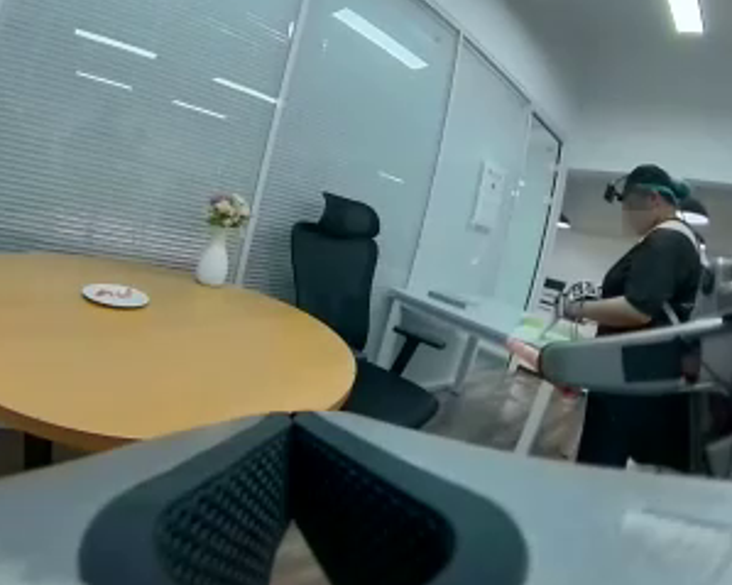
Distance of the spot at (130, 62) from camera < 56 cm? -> No.
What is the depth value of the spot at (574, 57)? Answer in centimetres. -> 326.3
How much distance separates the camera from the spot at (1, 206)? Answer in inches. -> 30.3
